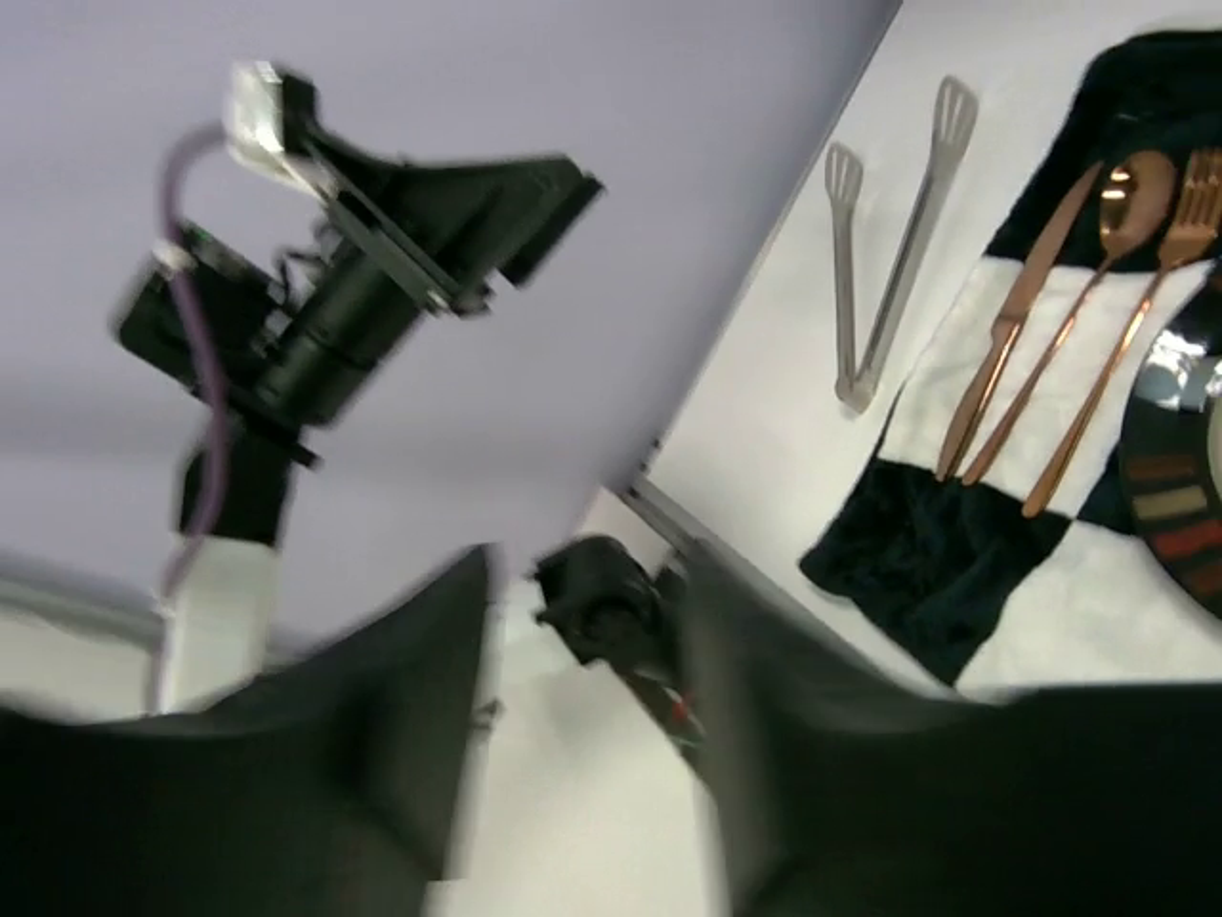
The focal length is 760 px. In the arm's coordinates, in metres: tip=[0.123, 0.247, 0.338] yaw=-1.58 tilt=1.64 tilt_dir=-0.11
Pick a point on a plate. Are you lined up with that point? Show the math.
Plate: pixel (1173, 415)
Where the gripper would land if it went straight down: right of the image
Offset right in the image ≈ 0.069 m (as if seen from straight overhead; perspective puts the point's pixel left of the landing spot)
Offset up in the image ≈ 0.177 m
Image right, in the arm's axes = (cos(yaw), sin(yaw)) = (cos(-1.58), sin(-1.58)) = (-0.009, -1.000)
Image up, in the arm's axes = (-sin(yaw), cos(yaw)) = (1.000, -0.009)
Move = offset right · image right + offset up · image up = 0.069 · (-0.009, -1.000) + 0.177 · (1.000, -0.009) = (0.176, -0.071) m
Target = tip + move = (0.123, 0.247) + (0.176, -0.071) = (0.299, 0.176) m
Distance to move = √(0.176² + (-0.071)²) = 0.190 m
Lined up (within 0.02 m)? 0.190 ≥ 0.02, so no
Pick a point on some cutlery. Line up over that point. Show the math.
Cutlery: pixel (1190, 237)
Where the gripper would land if it went straight down: right of the image
Offset right in the image ≈ 0.126 m (as if seen from straight overhead; perspective puts the point's pixel left of the landing spot)
Offset up in the image ≈ 0.273 m
Image right, in the arm's axes = (cos(yaw), sin(yaw)) = (cos(-1.58), sin(-1.58)) = (-0.009, -1.000)
Image up, in the arm's axes = (-sin(yaw), cos(yaw)) = (1.000, -0.009)
Move = offset right · image right + offset up · image up = 0.126 · (-0.009, -1.000) + 0.273 · (1.000, -0.009) = (0.272, -0.128) m
Target = tip + move = (0.123, 0.247) + (0.272, -0.128) = (0.395, 0.119) m
Distance to move = √(0.272² + (-0.128)²) = 0.301 m
Lined up to begin with (within 0.02 m)? 0.301 ≥ 0.02, so no
